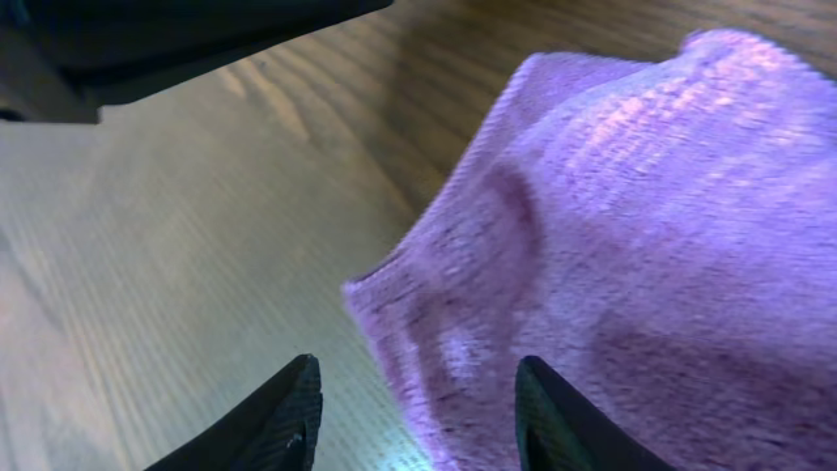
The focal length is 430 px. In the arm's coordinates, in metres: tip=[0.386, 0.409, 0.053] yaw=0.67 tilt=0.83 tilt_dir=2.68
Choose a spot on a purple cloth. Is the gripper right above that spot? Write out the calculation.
Purple cloth: pixel (617, 250)
Spot straight below the gripper: (453, 385)
Gap right in the picture ≈ 0.046 m
Gap up in the picture ≈ 0.035 m
Picture right, in the arm's axes = (cos(yaw), sin(yaw)) = (cos(0.67), sin(0.67)) = (0.784, 0.621)
Picture up, in the arm's axes = (-sin(yaw), cos(yaw)) = (-0.621, 0.784)
Move = gap right × picture right + gap up × picture up = 0.046 × (0.784, 0.621) + 0.035 × (-0.621, 0.784) = (0.014, 0.056) m
Target = tip + move = (0.386, 0.409) + (0.014, 0.056) = (0.400, 0.465) m
Distance to move = √(0.014² + 0.056²) = 0.058 m
Lined up (within 0.02 m)? 0.058 ≥ 0.02, so no
